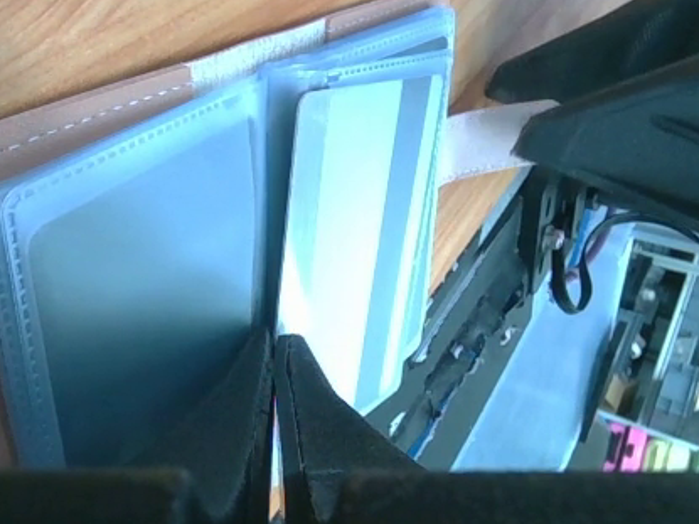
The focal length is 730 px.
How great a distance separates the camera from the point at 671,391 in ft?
13.568

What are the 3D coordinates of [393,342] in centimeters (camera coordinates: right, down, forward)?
(1.1, 2.2, 20.0)

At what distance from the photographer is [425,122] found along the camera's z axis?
0.575 feet

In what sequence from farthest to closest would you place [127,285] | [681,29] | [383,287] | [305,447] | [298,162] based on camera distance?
[681,29], [383,287], [298,162], [127,285], [305,447]

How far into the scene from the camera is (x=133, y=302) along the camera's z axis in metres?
0.110

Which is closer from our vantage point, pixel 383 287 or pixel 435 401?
pixel 383 287

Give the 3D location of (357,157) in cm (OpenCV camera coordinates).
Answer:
(0.1, -2.2, 15.4)

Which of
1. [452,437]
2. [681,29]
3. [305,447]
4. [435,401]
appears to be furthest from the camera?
[452,437]

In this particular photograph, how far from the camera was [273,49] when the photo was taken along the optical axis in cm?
13.4

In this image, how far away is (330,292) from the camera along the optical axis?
16.2 centimetres

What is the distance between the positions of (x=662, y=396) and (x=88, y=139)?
4.452 metres

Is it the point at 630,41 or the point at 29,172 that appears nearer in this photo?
the point at 29,172

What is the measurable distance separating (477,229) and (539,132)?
83 mm

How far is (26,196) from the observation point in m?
0.087

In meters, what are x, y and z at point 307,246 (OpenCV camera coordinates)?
(-0.009, -0.003, 0.147)

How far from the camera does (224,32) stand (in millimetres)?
124

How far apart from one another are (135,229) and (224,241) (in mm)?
22

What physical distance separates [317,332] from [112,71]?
7.8cm

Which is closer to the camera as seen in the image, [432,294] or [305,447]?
[305,447]

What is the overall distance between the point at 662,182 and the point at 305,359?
14.5cm

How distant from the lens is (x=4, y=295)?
0.290ft

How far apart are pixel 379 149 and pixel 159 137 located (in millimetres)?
65

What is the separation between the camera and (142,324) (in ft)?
0.370
